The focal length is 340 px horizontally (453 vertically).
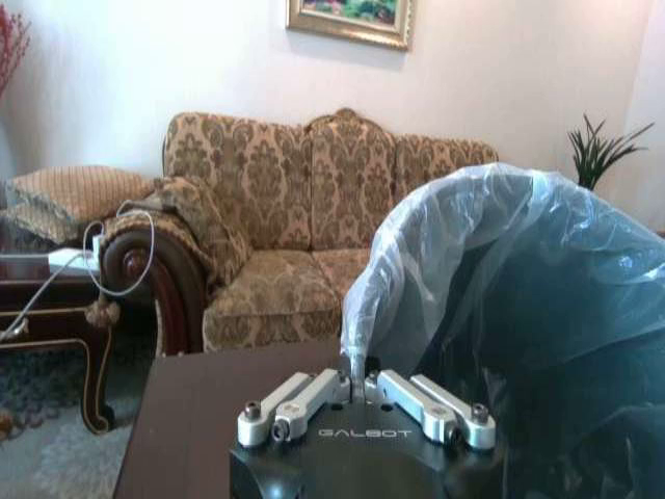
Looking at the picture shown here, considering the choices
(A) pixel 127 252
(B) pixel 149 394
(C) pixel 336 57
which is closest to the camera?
(B) pixel 149 394

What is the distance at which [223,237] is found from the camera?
1404 millimetres

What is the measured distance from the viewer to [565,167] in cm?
269.6

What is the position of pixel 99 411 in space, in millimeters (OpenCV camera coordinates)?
(-918, 461, 1295)

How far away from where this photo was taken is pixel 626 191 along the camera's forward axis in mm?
3029

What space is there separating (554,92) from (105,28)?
3.068 metres

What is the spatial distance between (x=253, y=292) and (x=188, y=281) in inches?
9.26

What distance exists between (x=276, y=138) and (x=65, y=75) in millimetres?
1102

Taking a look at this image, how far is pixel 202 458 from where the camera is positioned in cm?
60.0

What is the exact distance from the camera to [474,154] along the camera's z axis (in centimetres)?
219.3

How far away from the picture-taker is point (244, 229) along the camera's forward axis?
1.773 m

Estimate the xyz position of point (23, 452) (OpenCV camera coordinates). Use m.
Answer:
(-1.149, 0.552, 1.234)

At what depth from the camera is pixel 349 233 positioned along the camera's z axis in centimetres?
195.5

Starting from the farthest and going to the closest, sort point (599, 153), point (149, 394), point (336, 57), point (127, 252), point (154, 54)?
point (599, 153) > point (336, 57) > point (154, 54) > point (127, 252) > point (149, 394)

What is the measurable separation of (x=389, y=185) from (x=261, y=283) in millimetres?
988

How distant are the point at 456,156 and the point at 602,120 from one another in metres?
1.721

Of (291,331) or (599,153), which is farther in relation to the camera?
(599,153)

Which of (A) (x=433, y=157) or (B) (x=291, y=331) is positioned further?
(A) (x=433, y=157)

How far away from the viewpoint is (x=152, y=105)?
187.2 cm

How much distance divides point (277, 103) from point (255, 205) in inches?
22.64

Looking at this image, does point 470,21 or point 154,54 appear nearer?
point 154,54

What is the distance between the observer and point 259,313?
4.198ft

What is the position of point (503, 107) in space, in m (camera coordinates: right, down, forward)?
(1.261, -0.821, 2.548)
